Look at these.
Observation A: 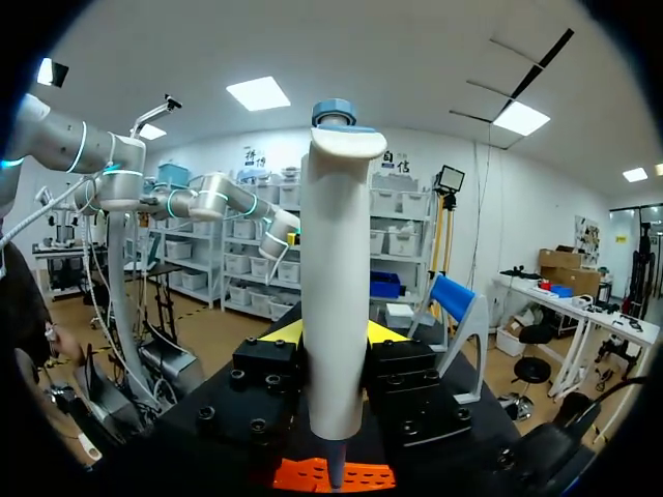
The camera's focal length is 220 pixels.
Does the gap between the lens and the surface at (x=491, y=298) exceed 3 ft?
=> yes
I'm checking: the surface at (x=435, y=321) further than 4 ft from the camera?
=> no
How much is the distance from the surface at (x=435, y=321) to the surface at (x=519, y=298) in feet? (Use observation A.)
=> ~8.9 ft
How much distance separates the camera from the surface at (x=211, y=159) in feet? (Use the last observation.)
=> ~10.0 ft
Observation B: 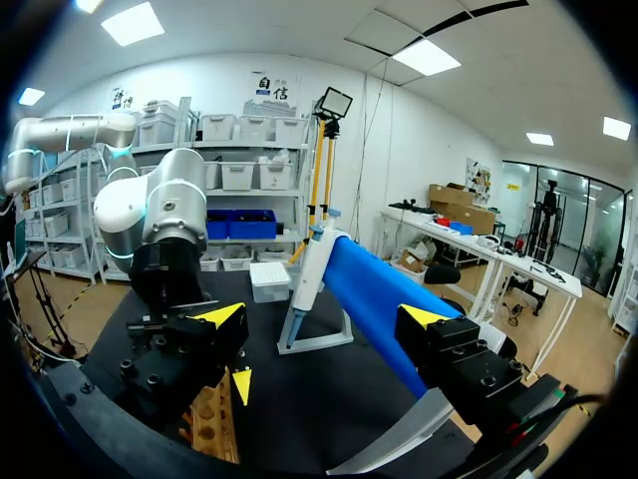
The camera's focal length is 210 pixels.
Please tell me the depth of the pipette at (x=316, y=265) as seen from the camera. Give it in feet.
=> ~0.9 ft
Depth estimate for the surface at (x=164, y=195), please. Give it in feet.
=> ~0.7 ft
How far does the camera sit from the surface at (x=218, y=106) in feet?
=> ~5.9 ft
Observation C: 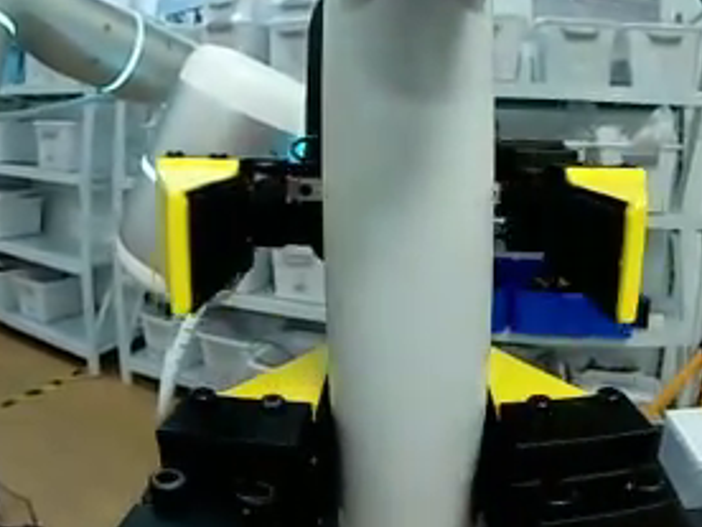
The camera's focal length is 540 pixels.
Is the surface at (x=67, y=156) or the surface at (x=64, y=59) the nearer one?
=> the surface at (x=64, y=59)
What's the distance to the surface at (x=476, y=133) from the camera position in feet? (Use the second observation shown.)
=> ~10.6 ft
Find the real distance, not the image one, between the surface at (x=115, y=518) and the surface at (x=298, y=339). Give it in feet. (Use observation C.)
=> ~3.5 ft
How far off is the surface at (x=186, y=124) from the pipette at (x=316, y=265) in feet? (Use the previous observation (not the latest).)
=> ~6.2 ft
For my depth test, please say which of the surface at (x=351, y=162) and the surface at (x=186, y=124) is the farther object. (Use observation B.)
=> the surface at (x=351, y=162)
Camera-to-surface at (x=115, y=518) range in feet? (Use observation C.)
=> ~4.7 ft
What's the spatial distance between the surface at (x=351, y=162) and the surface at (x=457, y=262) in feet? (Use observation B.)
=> ~6.8 ft
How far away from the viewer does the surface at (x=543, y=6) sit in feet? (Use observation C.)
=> ~6.6 ft
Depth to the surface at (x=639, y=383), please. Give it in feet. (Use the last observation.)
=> ~6.0 ft
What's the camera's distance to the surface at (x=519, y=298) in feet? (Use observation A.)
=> ~7.5 ft
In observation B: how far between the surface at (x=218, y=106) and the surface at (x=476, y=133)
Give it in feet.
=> ~15.4 ft
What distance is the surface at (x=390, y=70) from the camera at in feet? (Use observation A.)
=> ~4.9 ft
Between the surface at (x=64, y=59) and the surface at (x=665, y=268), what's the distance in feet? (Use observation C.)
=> ~7.4 ft
